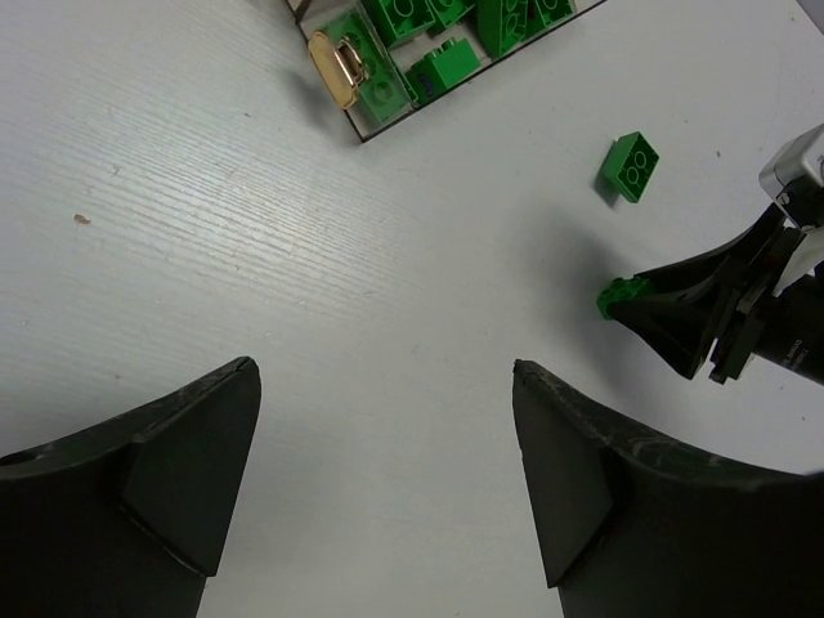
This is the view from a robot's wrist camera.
The green brick seen at x=631, y=161, compared to the dark green lego seen at x=444, y=67, appears on the right side in the image.
For the small gold latch seen at x=339, y=63 to end up where the green brick seen at x=631, y=161 is, the camera-frame move is 8.4 in right, 0.3 in down and 5.6 in forward.
The answer for where the green brick seen at x=631, y=161 is vertically in the image relative to the dark green lego seen at x=444, y=67 is down.
